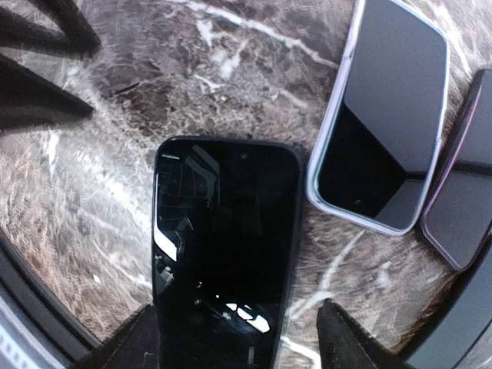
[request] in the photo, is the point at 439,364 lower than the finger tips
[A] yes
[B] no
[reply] [A]
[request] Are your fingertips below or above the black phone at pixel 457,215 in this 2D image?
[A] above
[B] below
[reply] [B]
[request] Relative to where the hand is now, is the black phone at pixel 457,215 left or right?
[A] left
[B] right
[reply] [B]
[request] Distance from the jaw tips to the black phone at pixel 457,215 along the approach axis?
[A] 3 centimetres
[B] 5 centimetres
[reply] [B]
